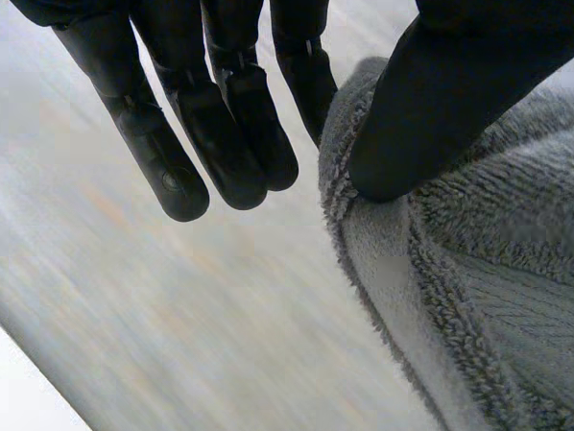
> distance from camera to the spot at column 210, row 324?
I'd say 51.9 cm.
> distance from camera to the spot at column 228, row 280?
I'd say 52.6 cm.
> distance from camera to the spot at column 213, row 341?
I'd say 51.5 cm.
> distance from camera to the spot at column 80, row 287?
I'd say 54.4 cm.
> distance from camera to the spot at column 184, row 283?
I'd say 53.1 cm.
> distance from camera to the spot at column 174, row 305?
I'd say 52.7 cm.
